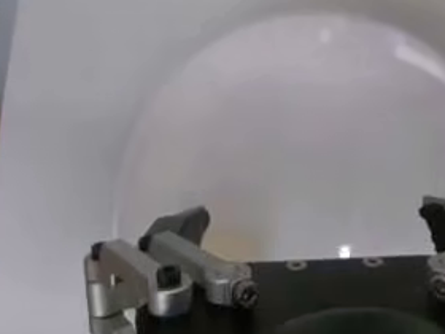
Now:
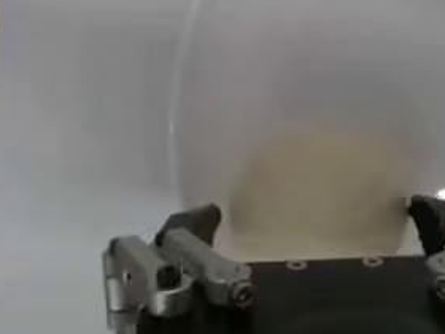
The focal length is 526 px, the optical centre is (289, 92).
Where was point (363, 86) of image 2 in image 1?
[227, 197]
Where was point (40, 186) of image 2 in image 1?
[24, 279]
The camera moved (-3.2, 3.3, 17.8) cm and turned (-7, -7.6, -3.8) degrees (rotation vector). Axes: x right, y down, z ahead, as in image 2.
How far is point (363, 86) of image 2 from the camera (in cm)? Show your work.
Match in image 1: (227, 197)
Lens distortion: small
Without the rotation = (227, 197) rotated by (7, 7.6, 3.8) degrees = (293, 129)
Shift in x = 293 - 363 = -70 px
Pixels from centre = 293 - 289 = 4 px
Depth = (focal length · move right - pixels from centre · move ahead) / shift = (526 · (-3.2) - 4 · 17.8) / (-70) = (-1683.2 - 71.2) / (-70) = -1754.4 / (-70) = 25.1 cm
